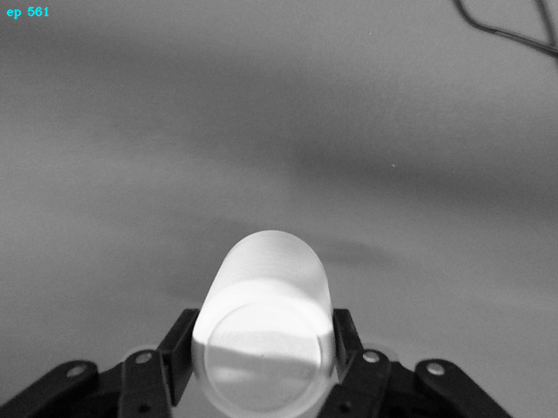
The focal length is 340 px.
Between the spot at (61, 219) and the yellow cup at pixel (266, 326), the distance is 285mm.
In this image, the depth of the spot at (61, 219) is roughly 320mm.
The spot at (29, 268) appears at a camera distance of 328mm.
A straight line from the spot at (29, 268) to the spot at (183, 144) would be 199mm long.
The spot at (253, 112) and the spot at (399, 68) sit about 130mm from each other.
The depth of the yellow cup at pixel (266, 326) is 124mm.
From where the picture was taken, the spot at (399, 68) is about 283mm away.
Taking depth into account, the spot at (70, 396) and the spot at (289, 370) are 70mm apart.
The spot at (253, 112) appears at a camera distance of 296mm.
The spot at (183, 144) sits 303mm from the camera.
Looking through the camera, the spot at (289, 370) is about 125mm away.
